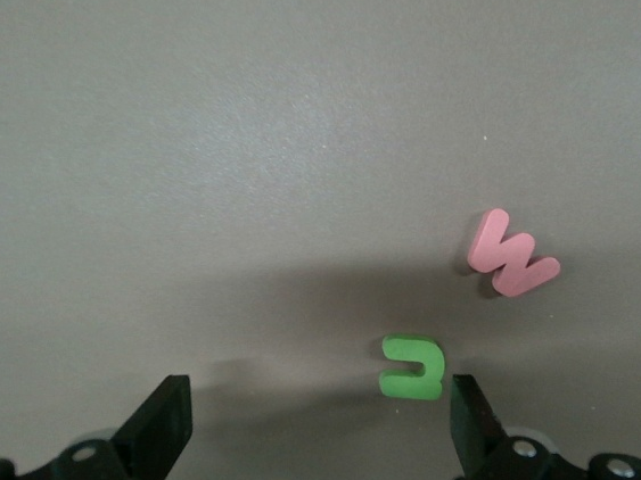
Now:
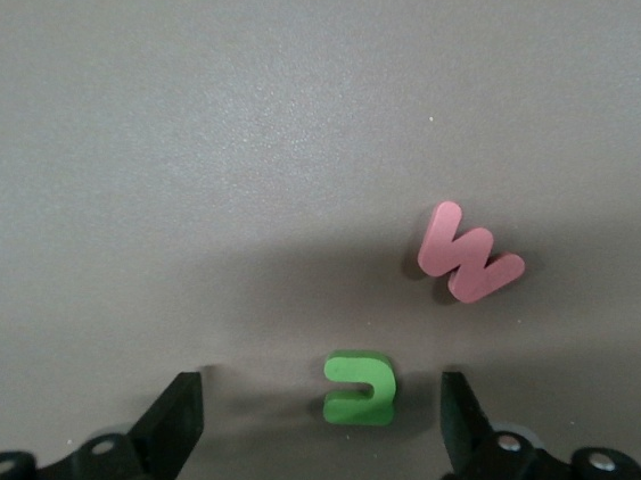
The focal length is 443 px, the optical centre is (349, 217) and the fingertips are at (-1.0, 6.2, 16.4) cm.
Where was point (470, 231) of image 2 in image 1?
[515, 236]
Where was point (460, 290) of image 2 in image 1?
[504, 286]
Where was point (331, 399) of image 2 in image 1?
[387, 376]
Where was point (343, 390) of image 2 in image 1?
[398, 368]
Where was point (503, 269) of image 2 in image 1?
[542, 269]
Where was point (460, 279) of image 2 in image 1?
[504, 276]
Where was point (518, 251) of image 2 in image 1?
[555, 255]
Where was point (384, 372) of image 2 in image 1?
[435, 353]
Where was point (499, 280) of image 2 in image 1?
[537, 279]
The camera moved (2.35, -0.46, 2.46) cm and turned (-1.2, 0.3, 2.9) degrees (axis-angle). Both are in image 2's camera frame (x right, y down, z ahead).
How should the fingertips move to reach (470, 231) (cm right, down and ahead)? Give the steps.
In image 1: (515, 236)
Lens distortion: small
Without the rotation = (515, 236) rotated by (1.2, -0.3, -2.9) degrees = (513, 218)
Parallax in x = 513 - 470 = 43 px
Pixels from centre = 513 - 349 = 164 px
Depth = (focal length × move right - pixels from centre × move ahead) / parallax = (443 × 2.35 - 164 × 2.46) / 43 = (1041.05 - 403.44) / 43 = 637.61 / 43 = 14.8 cm
Right of the camera = (x - centre x) × depth / focal length = (470 - 349) × 14.8 / 443 = 4.0 cm
Down from the camera = (y - centre y) × depth / focal length = (231 - 217) × 14.8 / 443 = 0.5 cm
From the fingertips = (right, down, depth) - fingertips = (4.0, 0.5, 14.8) - (-1.0, 6.2, 16.4) = (5.0, -5.7, -1.6) cm
Between the fingers? no
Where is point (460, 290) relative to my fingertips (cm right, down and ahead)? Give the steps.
In image 1: (504, 286)
Lens distortion: small
Without the rotation = (504, 286) rotated by (1.2, -0.3, -2.9) degrees = (504, 269)
Parallax in x = 504 - 460 = 44 px
Pixels from centre = 504 - 349 = 155 px
Depth = (focal length × move right - pixels from centre × move ahead) / parallax = (443 × 2.35 - 155 × 2.46) / 44 = (1041.05 - 381.3) / 44 = 659.75 / 44 = 15.0 cm
Right of the camera = (x - centre x) × depth / focal length = (460 - 349) × 15.0 / 443 = 3.8 cm
Down from the camera = (y - centre y) × depth / focal length = (290 - 217) × 15.0 / 443 = 2.5 cm
From the fingertips = (right, down, depth) - fingertips = (3.8, 2.5, 15.0) - (-1.0, 6.2, 16.4) = (4.8, -3.7, -1.4) cm
Between the fingers? no
